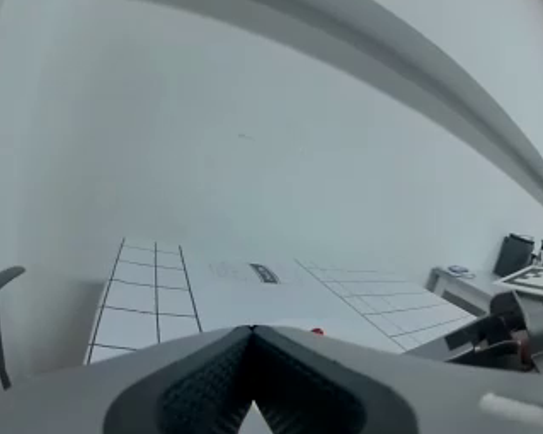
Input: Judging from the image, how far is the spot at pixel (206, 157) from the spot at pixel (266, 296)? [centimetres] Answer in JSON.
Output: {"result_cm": 37.4}
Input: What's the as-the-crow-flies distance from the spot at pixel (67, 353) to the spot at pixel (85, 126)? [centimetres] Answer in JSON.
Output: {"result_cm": 65.8}
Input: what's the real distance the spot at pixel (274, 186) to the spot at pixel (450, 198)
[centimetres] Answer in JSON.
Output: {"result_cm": 74.7}
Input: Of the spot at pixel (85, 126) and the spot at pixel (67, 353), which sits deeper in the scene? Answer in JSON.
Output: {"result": "spot at pixel (67, 353)"}
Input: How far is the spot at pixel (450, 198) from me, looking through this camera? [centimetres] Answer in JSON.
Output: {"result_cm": 92.5}
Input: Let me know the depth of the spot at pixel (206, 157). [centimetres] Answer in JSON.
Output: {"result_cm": 61.5}
